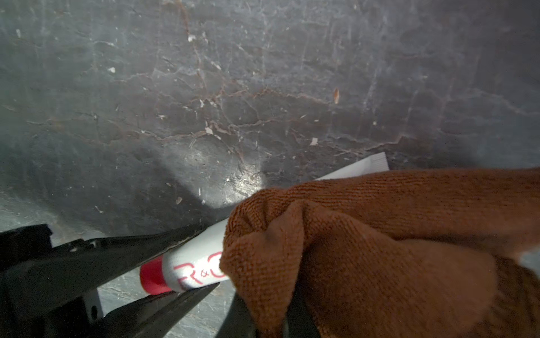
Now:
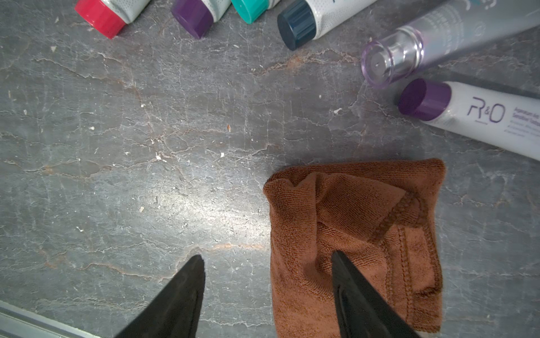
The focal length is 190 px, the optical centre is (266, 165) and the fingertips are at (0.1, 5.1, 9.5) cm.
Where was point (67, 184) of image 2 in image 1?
[81, 149]
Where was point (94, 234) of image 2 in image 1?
[117, 219]
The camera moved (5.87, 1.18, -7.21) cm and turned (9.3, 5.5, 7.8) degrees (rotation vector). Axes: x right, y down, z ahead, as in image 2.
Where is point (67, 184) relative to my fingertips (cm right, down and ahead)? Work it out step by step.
Same point in image 1: (81, 149)
Lens distortion: small
Corrected for the turn = (81, 149) rotated by (-9.3, -5.5, -7.8) degrees = (41, 209)
Disparity in x = 41 - 67 = -26 px
Pixels from centre = 41 - 266 = -225 px
Depth = (focal length · move right - pixels from centre · move ahead) / disparity = (190 · 5.87 - (-225) · (-7.21)) / (-26) = (1115.3 - 1622.25) / (-26) = -506.95 / (-26) = 19.5 cm
Right of the camera ≈ -20.5 cm
Down from the camera ≈ 1.8 cm
From the fingertips = (right, down, depth) - fingertips = (-20.5, 1.8, 19.5) - (0.1, 5.1, 9.5) = (-20.6, -3.3, 10.0) cm
Is that point where the fingertips would close? no
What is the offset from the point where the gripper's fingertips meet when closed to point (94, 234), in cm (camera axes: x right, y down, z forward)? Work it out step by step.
Same point in image 1: (117, 219)
Lens distortion: small
Corrected for the turn = (117, 219) rotated by (-9.3, -5.5, -7.8) degrees = (84, 286)
Disparity in y = 286 - 234 = 52 px
Pixels from centre = 286 - 165 = 121 px
Depth = (focal length · move down - pixels from centre · move ahead) / disparity = (190 · 1.18 - 121 · (-7.21)) / 52 = (224.2 - (-872.41)) / 52 = 1096.61 / 52 = 21.1 cm
Right of the camera ≈ -19.2 cm
Down from the camera ≈ 7.2 cm
From the fingertips = (right, down, depth) - fingertips = (-19.2, 7.2, 21.1) - (0.1, 5.1, 9.5) = (-19.3, 2.1, 11.6) cm
Is that point where the fingertips would close? no
